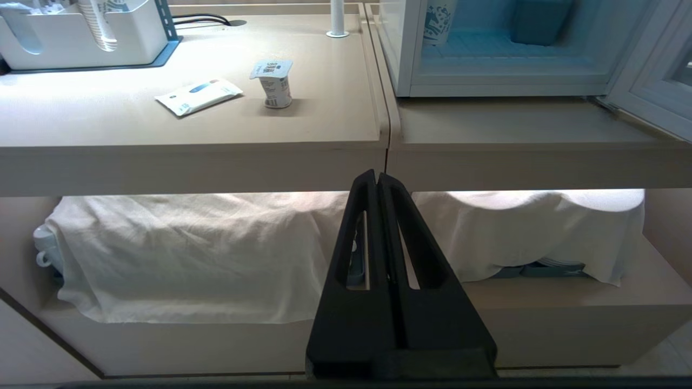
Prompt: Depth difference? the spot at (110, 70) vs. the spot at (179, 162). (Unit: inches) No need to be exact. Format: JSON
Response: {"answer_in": 7}

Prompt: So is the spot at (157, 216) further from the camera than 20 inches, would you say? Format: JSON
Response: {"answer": true}

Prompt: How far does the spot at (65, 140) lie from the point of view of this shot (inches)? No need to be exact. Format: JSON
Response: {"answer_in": 20}

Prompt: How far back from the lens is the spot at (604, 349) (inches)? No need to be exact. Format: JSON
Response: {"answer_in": 41}

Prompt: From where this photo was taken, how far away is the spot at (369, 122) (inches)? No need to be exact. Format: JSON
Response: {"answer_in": 22}

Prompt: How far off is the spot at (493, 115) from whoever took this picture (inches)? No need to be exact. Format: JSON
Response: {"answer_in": 22}

